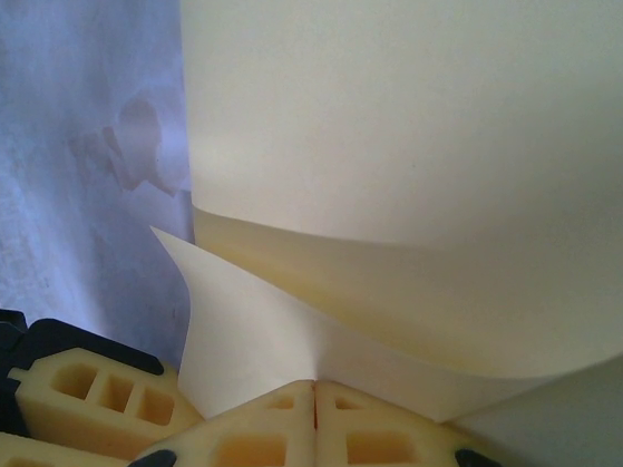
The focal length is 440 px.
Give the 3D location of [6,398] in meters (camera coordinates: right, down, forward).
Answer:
(-0.078, 0.042, 0.109)

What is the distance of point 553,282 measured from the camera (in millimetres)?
56

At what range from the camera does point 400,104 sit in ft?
0.216

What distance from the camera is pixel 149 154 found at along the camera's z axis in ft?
0.413

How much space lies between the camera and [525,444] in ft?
0.206

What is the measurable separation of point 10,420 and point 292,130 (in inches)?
4.17

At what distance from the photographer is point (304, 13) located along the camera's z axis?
0.246ft

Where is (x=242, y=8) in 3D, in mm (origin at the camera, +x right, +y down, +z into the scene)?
(-14, -44, 86)

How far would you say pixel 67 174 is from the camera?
18.0 centimetres

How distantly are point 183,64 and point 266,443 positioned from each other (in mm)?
85

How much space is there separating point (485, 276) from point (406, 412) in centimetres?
3.0

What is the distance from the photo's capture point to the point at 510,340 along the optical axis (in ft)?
0.202

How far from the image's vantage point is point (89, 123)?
0.500 feet

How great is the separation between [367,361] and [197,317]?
6.0cm

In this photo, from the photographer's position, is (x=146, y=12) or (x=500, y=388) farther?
(x=146, y=12)

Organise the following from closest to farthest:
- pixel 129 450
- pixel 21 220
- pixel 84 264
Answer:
pixel 129 450 < pixel 84 264 < pixel 21 220

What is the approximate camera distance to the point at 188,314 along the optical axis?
13.1cm

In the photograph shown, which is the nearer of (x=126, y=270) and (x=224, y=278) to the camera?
(x=224, y=278)

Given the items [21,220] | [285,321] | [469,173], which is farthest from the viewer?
[21,220]

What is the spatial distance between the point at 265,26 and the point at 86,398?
105mm

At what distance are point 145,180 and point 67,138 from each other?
0.064 metres

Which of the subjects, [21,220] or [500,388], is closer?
[500,388]

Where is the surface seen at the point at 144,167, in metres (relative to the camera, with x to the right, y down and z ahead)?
(-0.050, -0.019, 0.130)
